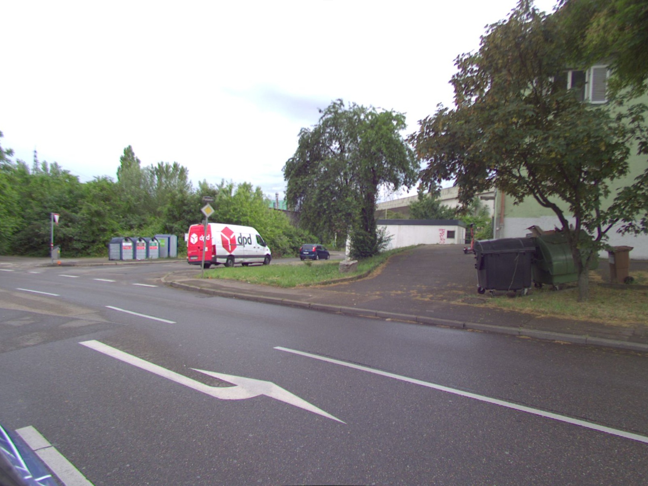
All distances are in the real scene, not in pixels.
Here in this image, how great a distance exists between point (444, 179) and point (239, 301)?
6575mm

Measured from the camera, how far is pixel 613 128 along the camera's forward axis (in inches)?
243

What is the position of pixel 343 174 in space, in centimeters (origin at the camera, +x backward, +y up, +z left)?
(-1635, 270, -79)

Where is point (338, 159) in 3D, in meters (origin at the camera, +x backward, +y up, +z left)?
(-16.73, 3.35, -0.62)

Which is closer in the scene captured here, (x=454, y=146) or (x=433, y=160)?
(x=454, y=146)

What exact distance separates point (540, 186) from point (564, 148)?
10.5 feet

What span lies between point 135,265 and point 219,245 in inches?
331

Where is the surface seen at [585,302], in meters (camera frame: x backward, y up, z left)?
(-8.79, -1.28, -5.75)

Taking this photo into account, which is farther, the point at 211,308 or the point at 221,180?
the point at 221,180

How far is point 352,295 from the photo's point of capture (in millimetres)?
11275

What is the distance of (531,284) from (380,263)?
6870 mm

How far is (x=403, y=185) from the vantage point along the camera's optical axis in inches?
769

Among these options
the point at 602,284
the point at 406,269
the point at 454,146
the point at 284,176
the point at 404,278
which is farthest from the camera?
the point at 284,176

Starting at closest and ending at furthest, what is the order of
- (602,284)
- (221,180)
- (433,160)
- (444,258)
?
(433,160), (602,284), (444,258), (221,180)

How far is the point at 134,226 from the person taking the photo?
124 ft

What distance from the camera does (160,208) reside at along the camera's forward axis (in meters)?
38.9

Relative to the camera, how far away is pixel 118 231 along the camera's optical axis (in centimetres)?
3630

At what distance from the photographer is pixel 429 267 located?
47.7ft

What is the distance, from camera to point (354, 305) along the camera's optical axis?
986 cm

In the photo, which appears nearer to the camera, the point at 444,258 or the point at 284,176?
the point at 444,258

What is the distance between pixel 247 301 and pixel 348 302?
3.12 m

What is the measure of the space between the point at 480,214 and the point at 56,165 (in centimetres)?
5145

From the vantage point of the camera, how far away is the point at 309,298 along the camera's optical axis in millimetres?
11112
